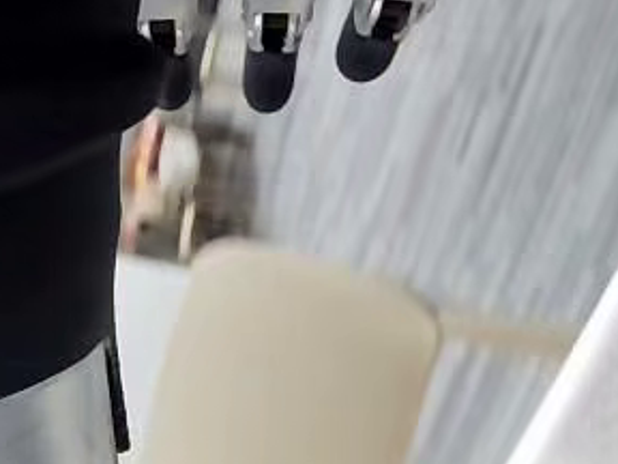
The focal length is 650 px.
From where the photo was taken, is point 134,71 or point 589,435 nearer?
point 134,71

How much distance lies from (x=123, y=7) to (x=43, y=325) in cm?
3.3

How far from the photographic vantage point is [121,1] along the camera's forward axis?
0.059 m

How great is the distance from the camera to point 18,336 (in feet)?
0.199

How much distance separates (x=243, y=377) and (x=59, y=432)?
0.436m

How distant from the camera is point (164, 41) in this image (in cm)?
13.1

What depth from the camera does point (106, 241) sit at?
0.069 meters

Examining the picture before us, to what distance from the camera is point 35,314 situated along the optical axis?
6.1 centimetres

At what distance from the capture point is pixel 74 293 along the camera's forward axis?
6.5 cm

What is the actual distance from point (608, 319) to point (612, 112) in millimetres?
936

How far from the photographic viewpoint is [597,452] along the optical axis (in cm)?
38.3

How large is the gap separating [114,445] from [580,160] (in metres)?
1.269

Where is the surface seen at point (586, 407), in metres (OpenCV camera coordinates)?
(0.138, 0.090, 0.373)

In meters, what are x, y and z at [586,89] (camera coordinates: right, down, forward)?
(0.464, -0.247, 1.266)

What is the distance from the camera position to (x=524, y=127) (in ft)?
4.651

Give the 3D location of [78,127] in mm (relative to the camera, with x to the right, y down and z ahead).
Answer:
(-21, -10, 57)

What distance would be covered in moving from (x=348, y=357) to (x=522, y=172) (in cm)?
102.4

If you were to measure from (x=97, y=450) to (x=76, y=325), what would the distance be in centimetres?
1.8

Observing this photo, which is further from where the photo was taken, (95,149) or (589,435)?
(589,435)

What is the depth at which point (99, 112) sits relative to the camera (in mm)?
59
